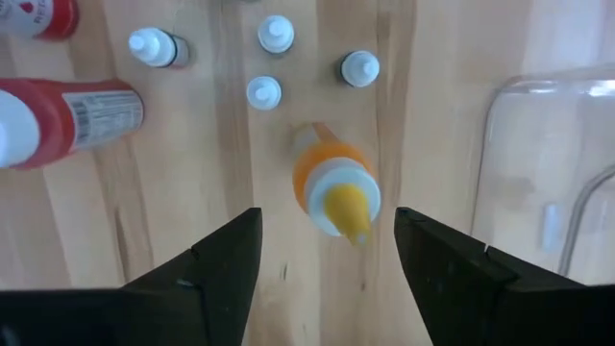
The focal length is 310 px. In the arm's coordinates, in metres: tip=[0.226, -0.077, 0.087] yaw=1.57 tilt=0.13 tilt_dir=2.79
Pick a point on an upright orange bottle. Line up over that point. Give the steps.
Upright orange bottle: at (333, 190)
Where the gripper would land: (335, 225)
Gap right in the image ≈ -0.001 m
Gap up in the image ≈ 0.012 m
Image right, in the arm's axes = (cos(yaw), sin(yaw)) = (cos(1.57), sin(1.57)) = (0.001, 1.000)
Image up, in the arm's axes = (-sin(yaw), cos(yaw)) = (-1.000, 0.001)
Move = gap right × image right + gap up × image up = -0.001 × (0.001, 1.000) + 0.012 × (-1.000, 0.001) = (-0.012, -0.001) m
Goal = tip + move = (0.226, -0.077) + (-0.012, -0.001) = (0.214, -0.078) m
Length of the move = √((-0.012)² + (-0.001)²) = 0.012 m
Lined up already (within 0.02 m)? 0.012 < 0.02, so yes
